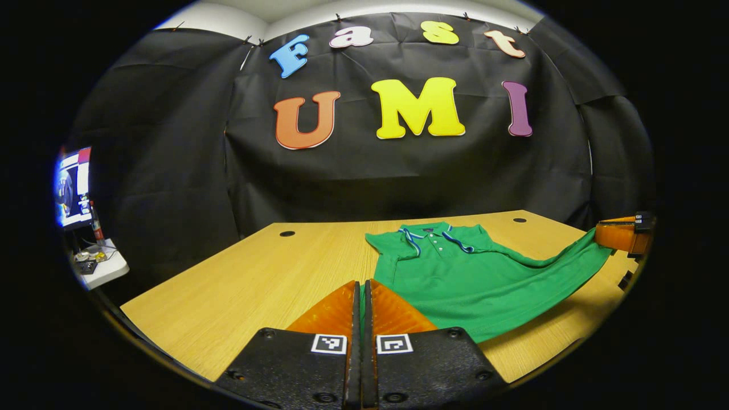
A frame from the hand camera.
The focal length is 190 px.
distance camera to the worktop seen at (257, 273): 31.7 centimeters
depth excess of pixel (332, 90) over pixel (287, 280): 35.7 centimeters
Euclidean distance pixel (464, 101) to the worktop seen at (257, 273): 92.5 centimeters
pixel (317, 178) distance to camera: 74.0 centimeters
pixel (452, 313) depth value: 17.3 centimeters
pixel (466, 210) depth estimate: 67.5 centimeters
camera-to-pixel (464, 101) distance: 53.0 centimeters
